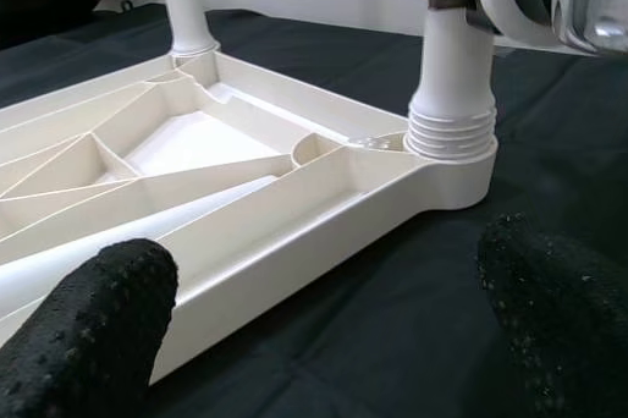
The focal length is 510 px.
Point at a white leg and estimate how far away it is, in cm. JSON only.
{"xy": [452, 104], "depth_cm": 25.8}
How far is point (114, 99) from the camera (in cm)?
42.4
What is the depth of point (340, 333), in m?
0.215
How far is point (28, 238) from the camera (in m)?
0.252
